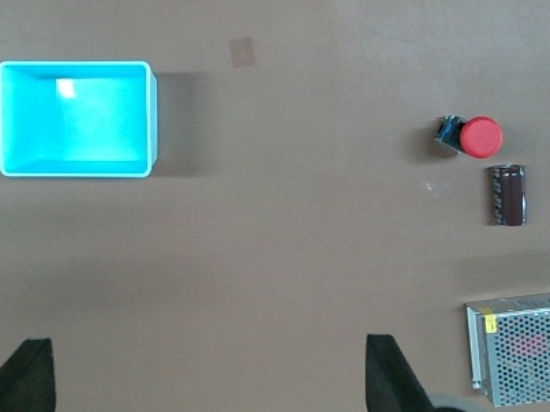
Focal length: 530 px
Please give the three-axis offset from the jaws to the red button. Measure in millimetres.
Right by 224 mm, then up by 49 mm, then forward by 320 mm
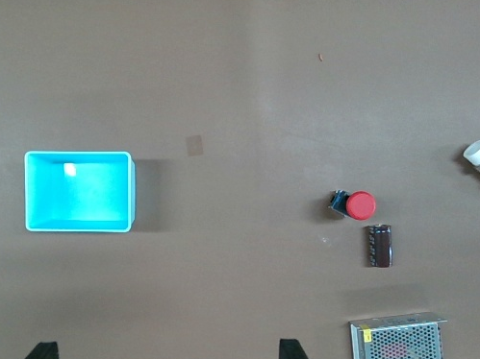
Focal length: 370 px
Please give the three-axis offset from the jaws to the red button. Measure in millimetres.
Right by 227 mm, then up by 43 mm, then forward by 325 mm
